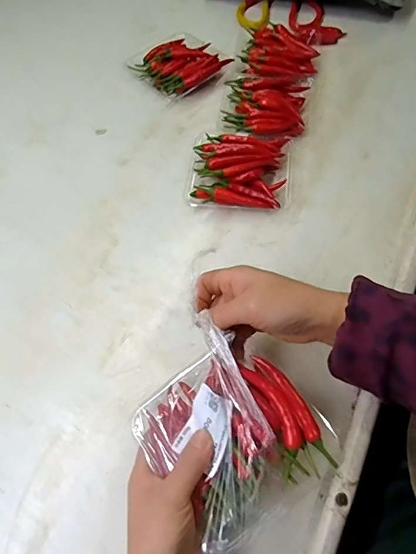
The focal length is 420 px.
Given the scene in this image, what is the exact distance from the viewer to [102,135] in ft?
1.96

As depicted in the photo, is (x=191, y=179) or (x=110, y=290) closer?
(x=110, y=290)

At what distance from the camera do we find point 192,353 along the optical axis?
0.42m

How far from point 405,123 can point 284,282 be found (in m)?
0.38

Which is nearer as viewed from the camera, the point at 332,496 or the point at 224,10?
the point at 332,496

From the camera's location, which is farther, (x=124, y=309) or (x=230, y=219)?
(x=230, y=219)

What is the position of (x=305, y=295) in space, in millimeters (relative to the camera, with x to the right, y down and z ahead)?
(77, 15, 332)

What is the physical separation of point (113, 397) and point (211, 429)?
0.423 feet

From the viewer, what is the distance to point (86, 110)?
62.3 cm

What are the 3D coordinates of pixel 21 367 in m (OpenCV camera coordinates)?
(-0.190, 0.092, 0.428)

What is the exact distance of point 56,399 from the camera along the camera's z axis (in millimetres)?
411

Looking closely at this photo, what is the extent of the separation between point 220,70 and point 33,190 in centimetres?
33.8

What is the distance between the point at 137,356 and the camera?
1.411ft

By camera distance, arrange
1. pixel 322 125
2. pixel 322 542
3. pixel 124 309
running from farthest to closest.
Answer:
pixel 322 125, pixel 124 309, pixel 322 542

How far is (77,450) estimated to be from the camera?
15.30 inches

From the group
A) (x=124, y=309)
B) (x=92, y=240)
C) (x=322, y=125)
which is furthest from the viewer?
(x=322, y=125)

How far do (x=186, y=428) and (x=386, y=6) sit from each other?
2.383ft

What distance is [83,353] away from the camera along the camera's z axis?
0.43 m

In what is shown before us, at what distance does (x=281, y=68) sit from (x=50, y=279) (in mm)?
438

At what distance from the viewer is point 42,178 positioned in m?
0.57

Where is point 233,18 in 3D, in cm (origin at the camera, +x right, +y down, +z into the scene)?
(4.5, -45.1, 73.2)

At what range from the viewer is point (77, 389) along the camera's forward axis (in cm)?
41.4

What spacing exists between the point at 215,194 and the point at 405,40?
0.50m
